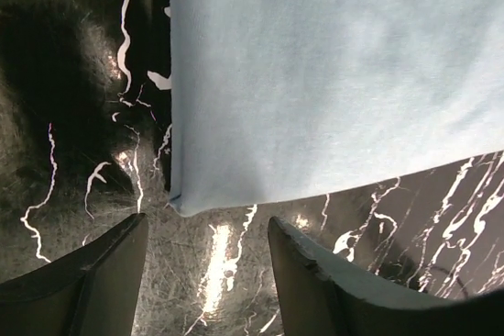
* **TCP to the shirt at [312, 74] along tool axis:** 36 mm.
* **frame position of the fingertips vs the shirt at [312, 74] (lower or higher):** Lower.
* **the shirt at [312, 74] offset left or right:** 40 mm right.
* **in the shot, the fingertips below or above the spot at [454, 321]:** Above.
